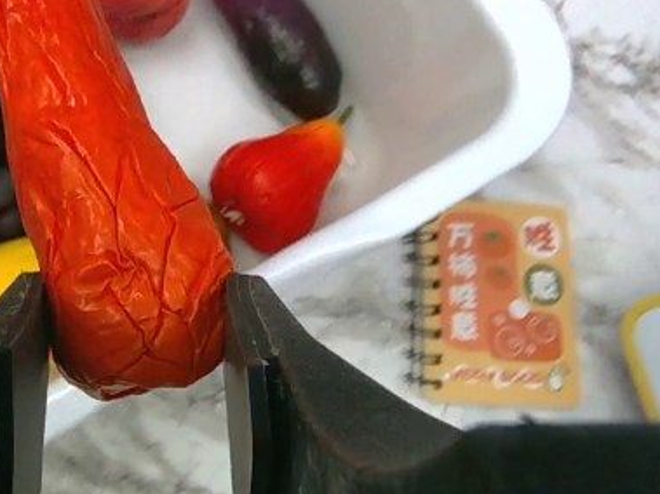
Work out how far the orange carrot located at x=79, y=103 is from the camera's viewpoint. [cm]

13.3

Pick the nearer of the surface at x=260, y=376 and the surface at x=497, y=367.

surface at x=260, y=376

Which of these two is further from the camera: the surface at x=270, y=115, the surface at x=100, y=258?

surface at x=270, y=115

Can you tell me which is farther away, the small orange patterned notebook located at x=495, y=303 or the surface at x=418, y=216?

small orange patterned notebook located at x=495, y=303

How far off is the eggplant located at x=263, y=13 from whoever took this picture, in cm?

38.5

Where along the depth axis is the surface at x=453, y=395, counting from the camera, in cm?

40.4

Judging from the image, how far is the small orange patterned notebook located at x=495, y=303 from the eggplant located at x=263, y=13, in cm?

19.2

